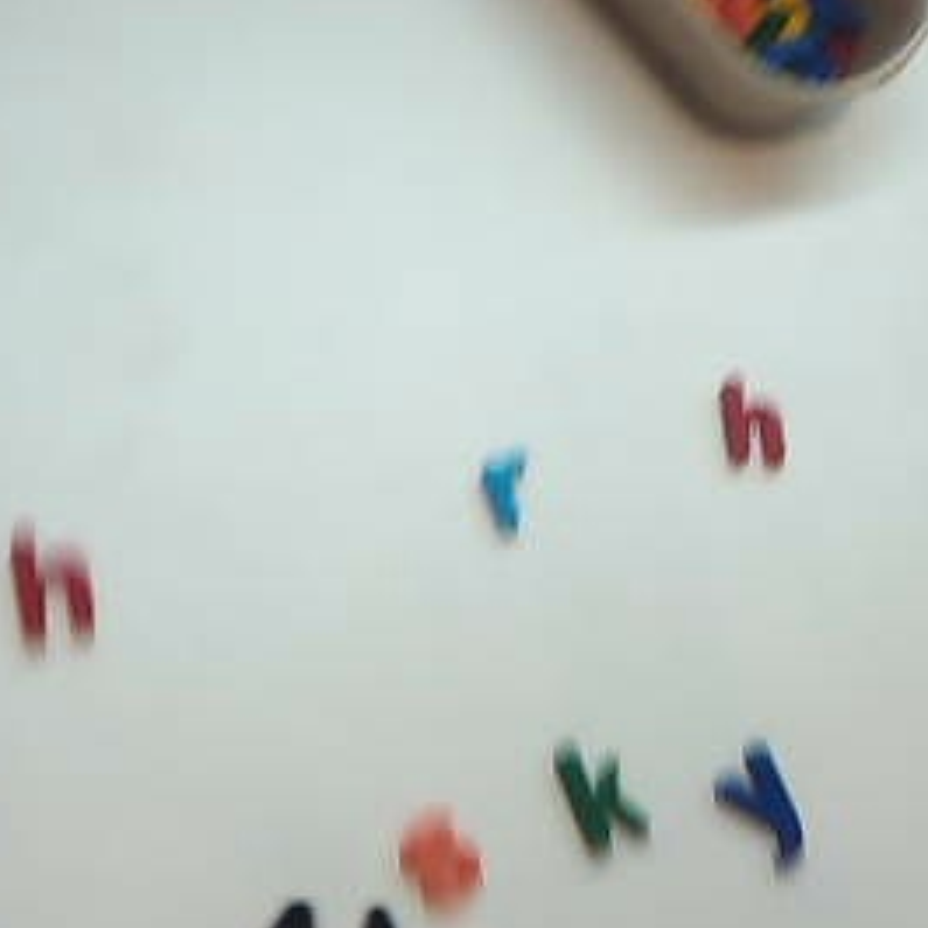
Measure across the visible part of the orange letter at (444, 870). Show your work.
Real span ≈ 3.0 cm
Opposite edges: (406, 823), (472, 905)
Span in pixels = √((472 − 406)² + (905 − 823)²) = 105 px
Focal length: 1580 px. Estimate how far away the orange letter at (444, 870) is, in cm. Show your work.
Distance from the camera = focal length × real span / span in pixels = 1580 × 3.0 / 105 = 45.1 cm
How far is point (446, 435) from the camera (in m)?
0.530
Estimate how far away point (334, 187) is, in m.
0.562
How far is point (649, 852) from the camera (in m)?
0.482
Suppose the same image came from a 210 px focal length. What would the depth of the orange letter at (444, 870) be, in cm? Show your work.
Distance from the camera = focal length × real span / span in pixels = 210 × 3.0 / 105 = 6.0 cm
